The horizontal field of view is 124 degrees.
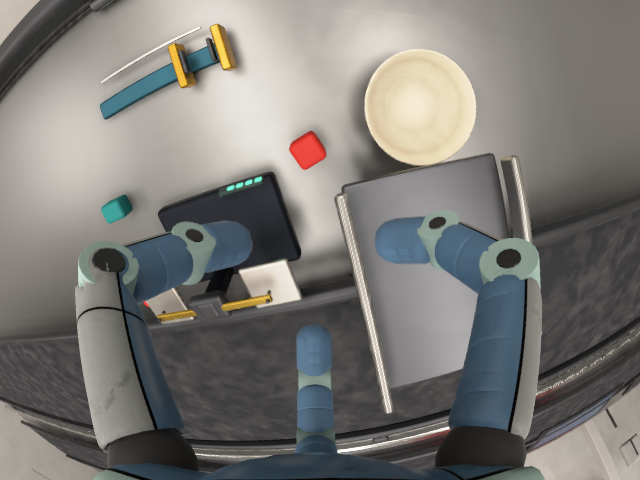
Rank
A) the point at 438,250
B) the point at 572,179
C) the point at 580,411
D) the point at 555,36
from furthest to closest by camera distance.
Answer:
1. the point at 580,411
2. the point at 572,179
3. the point at 555,36
4. the point at 438,250

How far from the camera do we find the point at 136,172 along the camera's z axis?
1.183 ft

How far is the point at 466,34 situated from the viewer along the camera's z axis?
0.280m

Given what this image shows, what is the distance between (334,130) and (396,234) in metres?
0.274

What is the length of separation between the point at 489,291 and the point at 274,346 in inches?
17.75

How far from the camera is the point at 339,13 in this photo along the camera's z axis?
0.273 m

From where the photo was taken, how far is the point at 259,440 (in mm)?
695

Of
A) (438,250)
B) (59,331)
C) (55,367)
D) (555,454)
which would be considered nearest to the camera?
(438,250)

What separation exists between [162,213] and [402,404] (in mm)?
624

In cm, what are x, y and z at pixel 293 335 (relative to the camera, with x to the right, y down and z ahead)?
(-4.2, 15.3, 45.4)

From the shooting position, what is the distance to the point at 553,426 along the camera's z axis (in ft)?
3.002

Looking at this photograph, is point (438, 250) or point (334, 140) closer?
point (438, 250)

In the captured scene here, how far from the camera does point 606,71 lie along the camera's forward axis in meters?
0.272

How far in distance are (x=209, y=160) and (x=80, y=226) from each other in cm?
28.9

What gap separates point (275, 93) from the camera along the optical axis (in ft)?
1.056

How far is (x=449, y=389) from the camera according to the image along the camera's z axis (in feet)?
1.877

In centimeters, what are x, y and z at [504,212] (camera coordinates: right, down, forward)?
(19.6, -2.9, 27.0)

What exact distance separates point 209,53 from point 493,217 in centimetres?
36.8

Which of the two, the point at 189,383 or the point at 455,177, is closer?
the point at 455,177

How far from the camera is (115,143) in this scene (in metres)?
0.336

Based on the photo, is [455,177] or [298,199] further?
[298,199]

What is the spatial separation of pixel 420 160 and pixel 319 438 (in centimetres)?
30.8

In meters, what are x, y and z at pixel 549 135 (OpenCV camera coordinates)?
(0.357, -0.162, 0.341)
